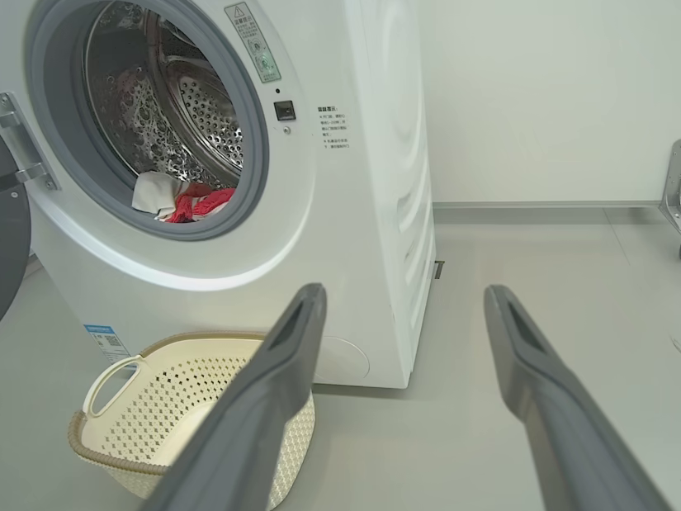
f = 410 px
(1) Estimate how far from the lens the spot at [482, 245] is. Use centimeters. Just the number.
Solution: 104.3
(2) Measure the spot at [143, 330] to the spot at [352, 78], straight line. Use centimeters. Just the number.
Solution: 54.1
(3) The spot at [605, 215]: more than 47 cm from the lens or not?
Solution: Yes
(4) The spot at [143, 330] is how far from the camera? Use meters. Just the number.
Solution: 0.713
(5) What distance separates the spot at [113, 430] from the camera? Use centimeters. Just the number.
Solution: 56.1
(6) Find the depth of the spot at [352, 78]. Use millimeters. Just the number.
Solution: 418
